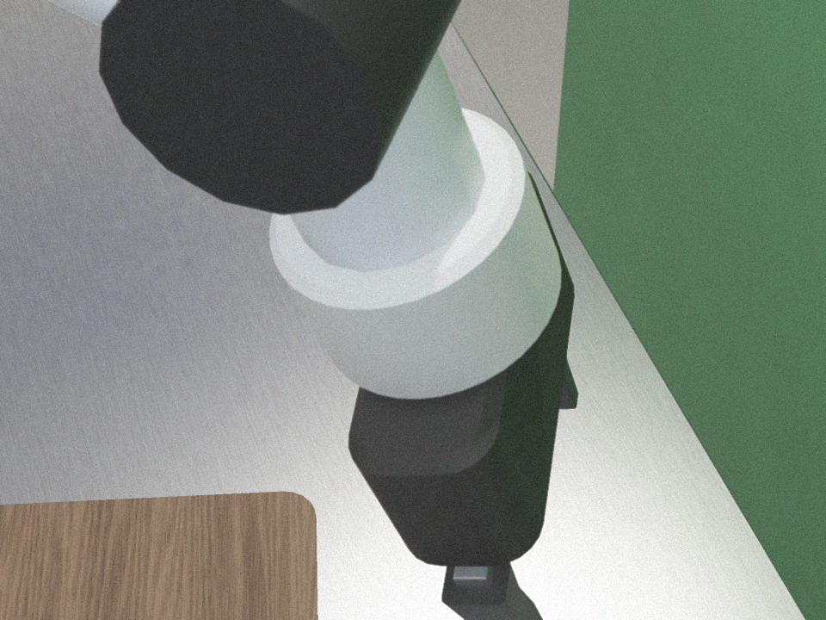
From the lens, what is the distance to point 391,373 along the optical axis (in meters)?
0.44

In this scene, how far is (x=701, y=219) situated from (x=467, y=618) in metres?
0.52

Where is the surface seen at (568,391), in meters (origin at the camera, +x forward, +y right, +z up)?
(0.574, 0.055, -0.029)

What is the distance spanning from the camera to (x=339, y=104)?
13.80 inches

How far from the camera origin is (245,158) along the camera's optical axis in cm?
37.3

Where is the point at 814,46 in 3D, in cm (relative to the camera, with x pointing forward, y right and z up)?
(78.7, 19.6, 12.9)

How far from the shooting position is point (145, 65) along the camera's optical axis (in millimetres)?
361

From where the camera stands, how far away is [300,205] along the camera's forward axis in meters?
0.38

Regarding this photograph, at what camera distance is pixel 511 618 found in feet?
1.61

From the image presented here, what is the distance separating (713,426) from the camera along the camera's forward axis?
104.0cm

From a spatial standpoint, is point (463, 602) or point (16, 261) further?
point (16, 261)

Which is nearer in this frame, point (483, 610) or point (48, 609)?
point (483, 610)

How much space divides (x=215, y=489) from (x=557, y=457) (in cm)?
15.0

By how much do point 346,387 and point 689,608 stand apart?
0.602 feet

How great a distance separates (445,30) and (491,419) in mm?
109

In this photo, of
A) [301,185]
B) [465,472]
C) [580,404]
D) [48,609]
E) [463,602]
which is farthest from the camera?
[580,404]

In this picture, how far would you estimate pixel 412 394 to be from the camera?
0.45 metres

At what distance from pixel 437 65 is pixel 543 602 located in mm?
322

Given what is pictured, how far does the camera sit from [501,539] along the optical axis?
0.46 meters

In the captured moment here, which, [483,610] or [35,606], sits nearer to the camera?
[483,610]

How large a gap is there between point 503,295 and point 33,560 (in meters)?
0.32

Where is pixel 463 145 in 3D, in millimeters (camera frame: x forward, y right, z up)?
(412, 13, 42)

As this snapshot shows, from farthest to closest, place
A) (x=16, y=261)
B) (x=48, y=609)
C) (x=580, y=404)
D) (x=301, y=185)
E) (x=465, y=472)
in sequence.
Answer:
(x=16, y=261) > (x=580, y=404) > (x=48, y=609) > (x=465, y=472) > (x=301, y=185)
